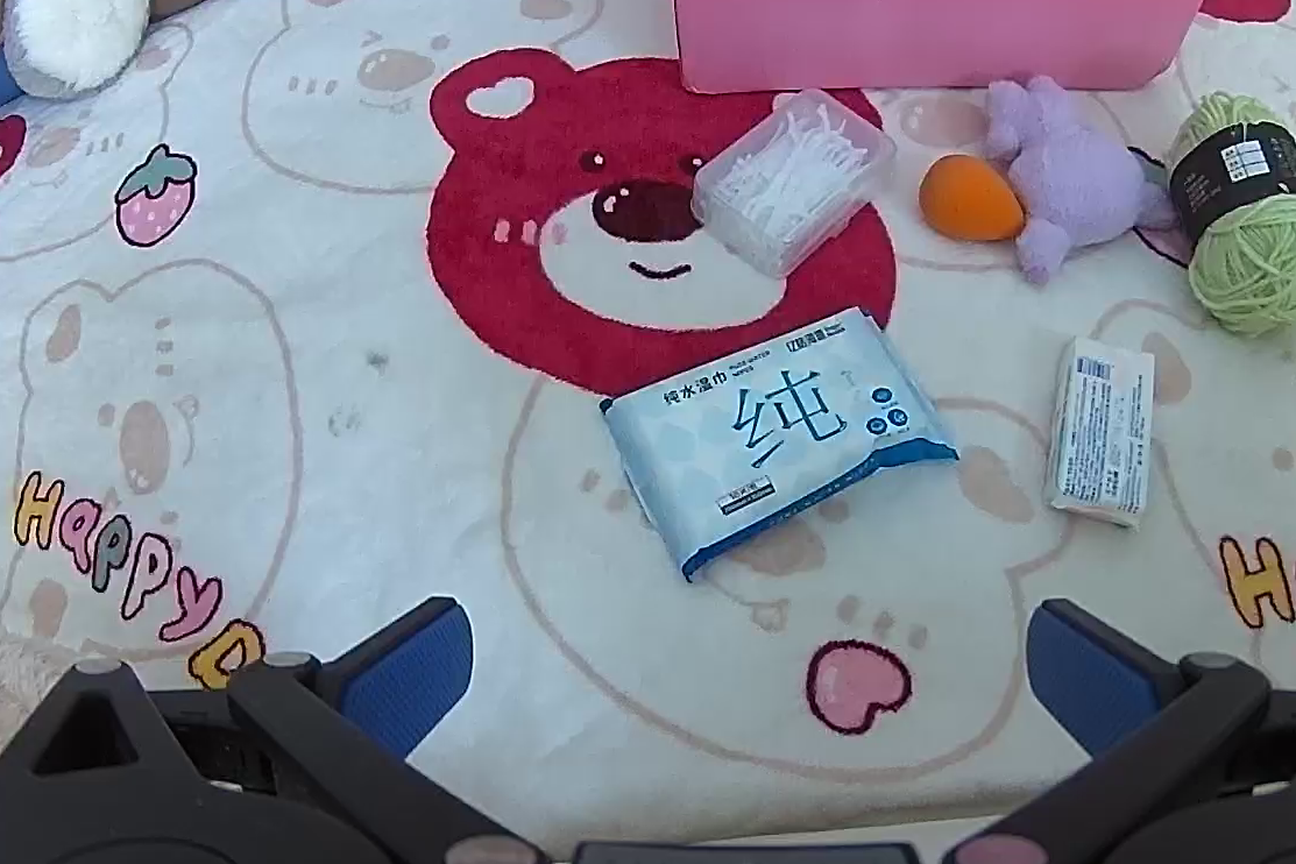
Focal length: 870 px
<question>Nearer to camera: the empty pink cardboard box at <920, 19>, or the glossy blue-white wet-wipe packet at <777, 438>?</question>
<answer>the glossy blue-white wet-wipe packet</answer>
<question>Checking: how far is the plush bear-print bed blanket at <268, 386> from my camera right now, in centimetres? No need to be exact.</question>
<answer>approx. 37 centimetres</answer>
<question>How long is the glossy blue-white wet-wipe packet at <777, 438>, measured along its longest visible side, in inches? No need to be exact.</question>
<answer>approx. 5 inches</answer>
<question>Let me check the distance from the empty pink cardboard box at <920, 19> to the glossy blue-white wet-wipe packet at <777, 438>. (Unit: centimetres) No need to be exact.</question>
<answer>approx. 23 centimetres</answer>
